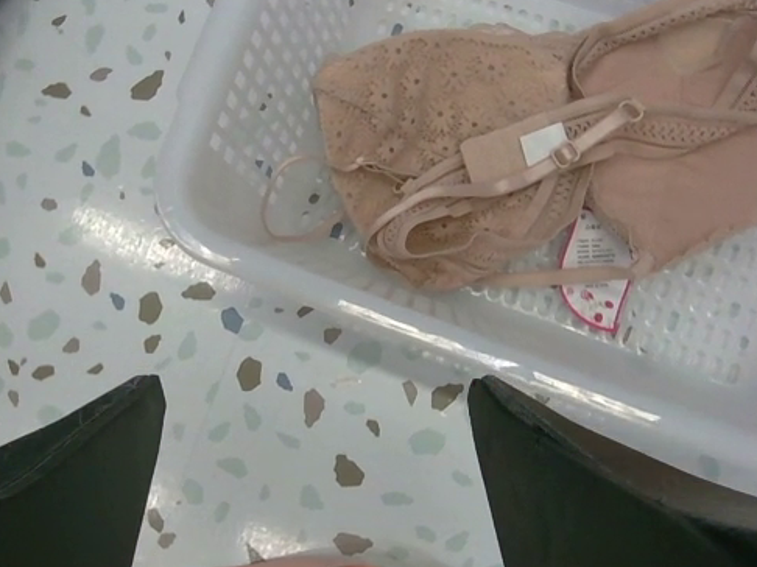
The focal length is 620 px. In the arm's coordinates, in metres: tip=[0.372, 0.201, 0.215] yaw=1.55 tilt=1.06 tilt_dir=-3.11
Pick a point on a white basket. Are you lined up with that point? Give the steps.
White basket: pixel (700, 373)
Spot straight below the gripper: (348, 409)
Gap right in the picture ~ 0.192 m
Gap up in the picture ~ 0.018 m
Picture right, in the arm's axes = (cos(yaw), sin(yaw)) = (cos(1.55), sin(1.55)) = (0.021, 1.000)
Picture up, in the arm's axes = (-sin(yaw), cos(yaw)) = (-1.000, 0.021)
Move = gap right * picture right + gap up * picture up = 0.192 * (0.021, 1.000) + 0.018 * (-1.000, 0.021) = (-0.014, 0.192) m
New position = tip + move = (0.372, 0.201) + (-0.014, 0.192) = (0.358, 0.393) m
Distance to move = sqrt((-0.014)**2 + 0.192**2) = 0.193 m
Lined up (within 0.02 m)? 0.193 >= 0.02, so no
